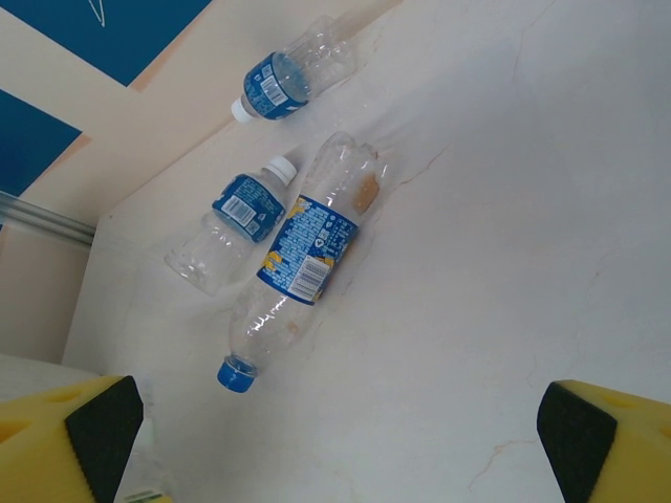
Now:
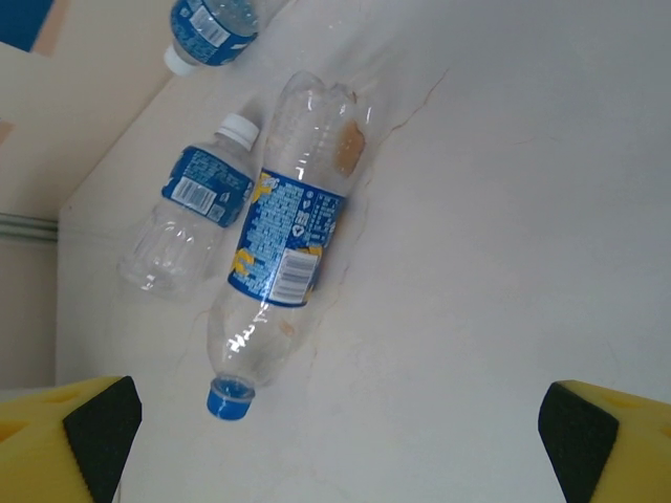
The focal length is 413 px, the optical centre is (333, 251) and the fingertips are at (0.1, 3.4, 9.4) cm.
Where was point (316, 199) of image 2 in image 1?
[336, 222]
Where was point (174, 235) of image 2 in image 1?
[217, 238]
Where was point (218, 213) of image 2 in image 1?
[254, 228]
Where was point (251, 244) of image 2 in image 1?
[281, 248]
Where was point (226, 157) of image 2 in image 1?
[269, 187]
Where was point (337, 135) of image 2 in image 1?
[359, 180]
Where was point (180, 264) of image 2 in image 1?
[214, 265]
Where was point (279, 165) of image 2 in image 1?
[314, 193]
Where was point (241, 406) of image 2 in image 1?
[248, 380]
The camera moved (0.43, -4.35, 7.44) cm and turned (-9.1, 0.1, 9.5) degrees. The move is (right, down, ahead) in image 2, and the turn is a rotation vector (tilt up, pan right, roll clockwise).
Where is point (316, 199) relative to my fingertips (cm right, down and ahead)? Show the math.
In image 1: (336, 222)
Lens distortion: small
With the camera's turn undone = (336, 222) rotated by (9.1, -0.1, -9.5) degrees = (325, 155)
Shift in y = 155 - 199 = -44 px
Pixels from centre = 155 - 251 = -96 px
Depth = (focal length * move down - pixels from centre * move ahead) / shift = (413 * (-4.35) - (-96) * 7.44) / (-44) = (-1796.55 - (-714.24)) / (-44) = -1082.31 / (-44) = 24.6 cm
Right of the camera = (x - centre x) * depth / focal length = (316 - 333) * 24.6 / 413 = -1.0 cm
Down from the camera = (y - centre y) * depth / focal length = (199 - 251) * 24.6 / 413 = -3.1 cm
Offset = (right, down, depth) - fingertips = (-1.0, -3.1, 24.6) - (0.1, 3.4, 9.4) = (-1.1, -6.5, 15.2) cm
Is that point where the fingertips would close? no
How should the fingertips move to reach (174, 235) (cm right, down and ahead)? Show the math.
In image 1: (217, 238)
Lens distortion: small
With the camera's turn undone = (217, 238) rotated by (9.1, -0.1, -9.5) degrees = (209, 192)
Shift in y = 192 - 235 = -43 px
Pixels from centre = 192 - 251 = -59 px
Depth = (focal length * move down - pixels from centre * move ahead) / shift = (413 * (-4.35) - (-59) * 7.44) / (-43) = (-1796.55 - (-438.96)) / (-43) = -1357.59 / (-43) = 31.6 cm
Right of the camera = (x - centre x) * depth / focal length = (174 - 333) * 31.6 / 413 = -12.2 cm
Down from the camera = (y - centre y) * depth / focal length = (235 - 251) * 31.6 / 413 = -1.2 cm
Offset = (right, down, depth) - fingertips = (-12.2, -1.2, 31.6) - (0.1, 3.4, 9.4) = (-12.3, -4.6, 22.2) cm
Is that point where the fingertips would close? no
